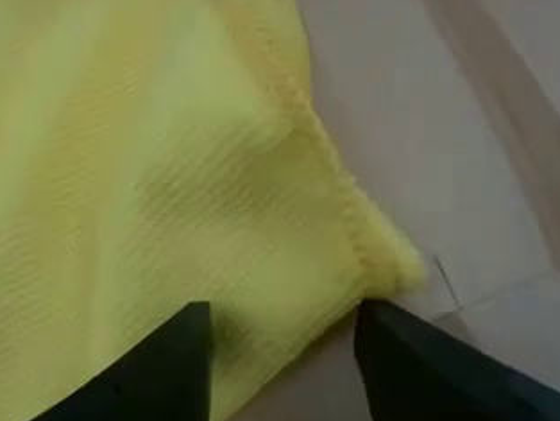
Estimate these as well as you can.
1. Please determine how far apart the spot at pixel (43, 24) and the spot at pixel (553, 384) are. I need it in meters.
0.138 meters
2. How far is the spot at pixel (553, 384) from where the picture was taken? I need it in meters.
0.103 meters
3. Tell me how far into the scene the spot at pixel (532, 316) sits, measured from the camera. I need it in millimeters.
107 millimeters
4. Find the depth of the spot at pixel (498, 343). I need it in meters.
0.107 meters
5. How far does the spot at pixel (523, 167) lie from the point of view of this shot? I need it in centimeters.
11.7 centimeters
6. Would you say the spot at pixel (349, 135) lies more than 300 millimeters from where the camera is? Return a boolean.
False
